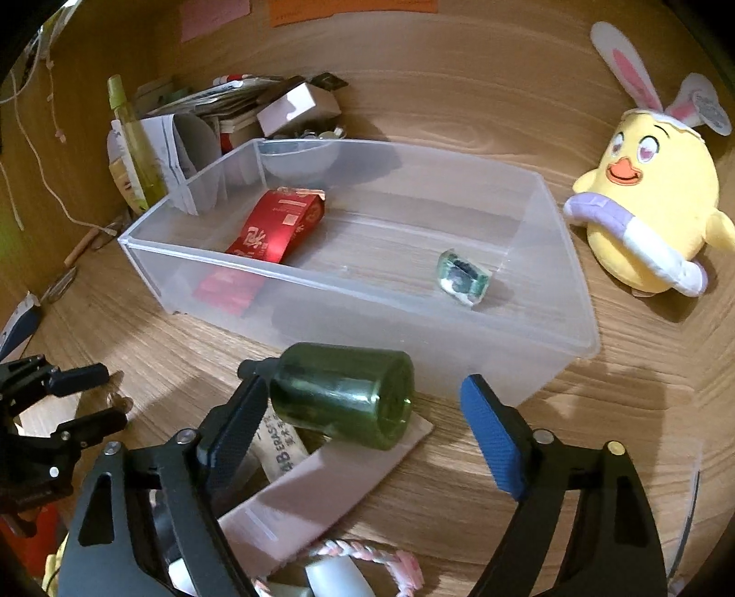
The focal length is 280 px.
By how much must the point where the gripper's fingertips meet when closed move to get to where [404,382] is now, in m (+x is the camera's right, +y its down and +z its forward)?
(0.016, -0.005, -0.019)

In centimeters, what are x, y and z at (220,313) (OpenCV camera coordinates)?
(-8.6, 0.5, 15.8)

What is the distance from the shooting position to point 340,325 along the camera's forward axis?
0.387ft

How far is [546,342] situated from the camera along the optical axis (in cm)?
8.0

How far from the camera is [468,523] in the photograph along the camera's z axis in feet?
0.320

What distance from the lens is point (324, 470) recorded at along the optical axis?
108mm

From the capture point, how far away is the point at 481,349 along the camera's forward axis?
97mm

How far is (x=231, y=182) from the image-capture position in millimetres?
215

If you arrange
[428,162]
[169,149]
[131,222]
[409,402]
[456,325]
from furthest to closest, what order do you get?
1. [131,222]
2. [169,149]
3. [428,162]
4. [409,402]
5. [456,325]

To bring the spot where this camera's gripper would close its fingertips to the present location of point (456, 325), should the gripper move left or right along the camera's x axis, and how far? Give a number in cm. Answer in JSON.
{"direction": "right", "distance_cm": 3.0}

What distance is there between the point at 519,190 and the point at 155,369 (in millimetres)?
301

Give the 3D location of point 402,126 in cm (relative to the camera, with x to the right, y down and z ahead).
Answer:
(4.8, -21.3, 28.8)

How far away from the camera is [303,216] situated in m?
0.220

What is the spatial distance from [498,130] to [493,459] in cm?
32.2

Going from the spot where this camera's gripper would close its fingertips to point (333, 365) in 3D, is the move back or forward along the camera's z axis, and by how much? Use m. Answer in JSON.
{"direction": "back", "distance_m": 0.021}

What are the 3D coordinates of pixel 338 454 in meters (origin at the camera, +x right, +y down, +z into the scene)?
(-0.011, 0.067, 0.114)

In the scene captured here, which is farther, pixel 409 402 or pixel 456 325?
pixel 409 402

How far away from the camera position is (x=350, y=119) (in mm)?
301

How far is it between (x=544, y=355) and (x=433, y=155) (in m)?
0.167

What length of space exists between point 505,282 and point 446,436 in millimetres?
127

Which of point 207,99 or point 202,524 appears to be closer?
point 202,524

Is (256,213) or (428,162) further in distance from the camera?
(256,213)

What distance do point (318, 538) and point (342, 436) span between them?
0.056 m

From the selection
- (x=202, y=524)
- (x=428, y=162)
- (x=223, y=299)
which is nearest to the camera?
(x=202, y=524)

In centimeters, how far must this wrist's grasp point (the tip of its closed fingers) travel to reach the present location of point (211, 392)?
9.6

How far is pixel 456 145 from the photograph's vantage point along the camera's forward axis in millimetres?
283

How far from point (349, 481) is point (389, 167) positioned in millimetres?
216
